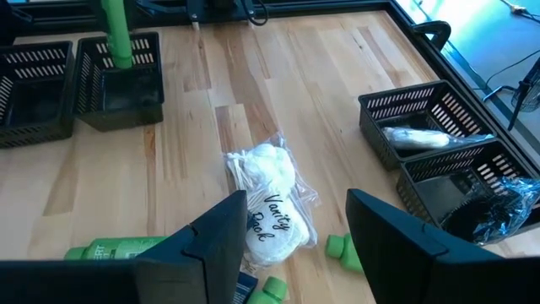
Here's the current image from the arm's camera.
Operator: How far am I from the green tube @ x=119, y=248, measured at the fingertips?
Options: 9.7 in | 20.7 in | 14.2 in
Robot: 9.7 in
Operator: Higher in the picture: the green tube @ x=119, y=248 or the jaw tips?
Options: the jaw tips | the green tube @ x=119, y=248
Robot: the jaw tips
